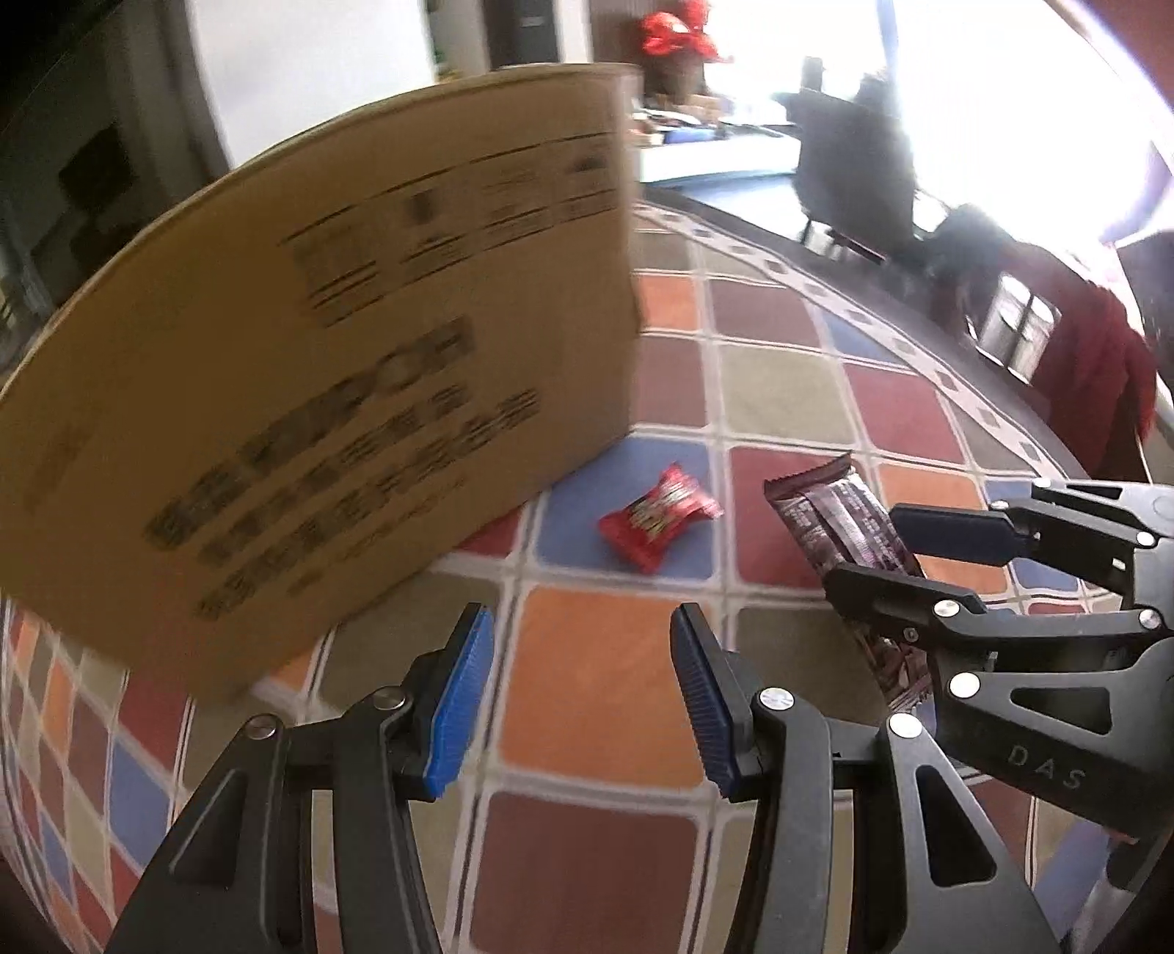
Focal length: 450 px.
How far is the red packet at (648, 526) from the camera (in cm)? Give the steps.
Physical span ≈ 4.1 cm
Edges: (618, 553), (697, 483)
Span in the image = sqrt((697 - 618)^2 + (553 - 483)^2) = 106 px
Depth = focal length * physical span / span in the image = 450 * 4.1 / 106 = 17.4 cm
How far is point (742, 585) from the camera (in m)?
0.157
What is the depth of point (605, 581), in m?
0.163
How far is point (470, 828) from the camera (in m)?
0.116
